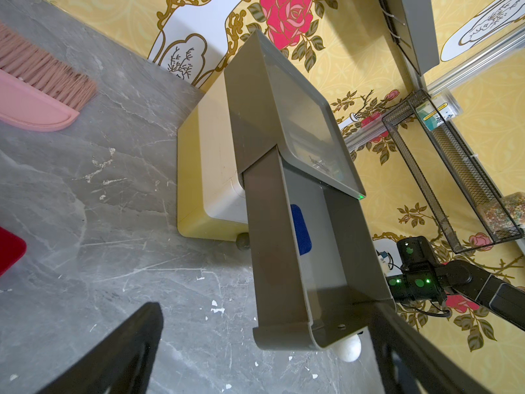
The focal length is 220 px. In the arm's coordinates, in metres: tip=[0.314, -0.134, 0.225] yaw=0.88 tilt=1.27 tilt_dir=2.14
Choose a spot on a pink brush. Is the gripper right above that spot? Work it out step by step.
Pink brush: pixel (13, 85)
Spot straight below the gripper: (104, 351)
Offset right in the picture: about -0.189 m
Offset up in the picture: about 0.225 m
Picture right, in the arm's axes = (cos(yaw), sin(yaw)) = (cos(0.88), sin(0.88)) = (0.637, 0.771)
Picture up, in the arm's axes = (-sin(yaw), cos(yaw)) = (-0.771, 0.637)
Move = offset right * picture right + offset up * picture up = -0.189 * (0.637, 0.771) + 0.225 * (-0.771, 0.637) = (-0.294, -0.002) m
Goal = tip + move = (0.314, -0.134) + (-0.294, -0.002) = (0.020, -0.136) m
Distance to move = sqrt((-0.294)^2 + (-0.002)^2) = 0.294 m
Lined up (within 0.02 m)? 0.294 >= 0.02, so no
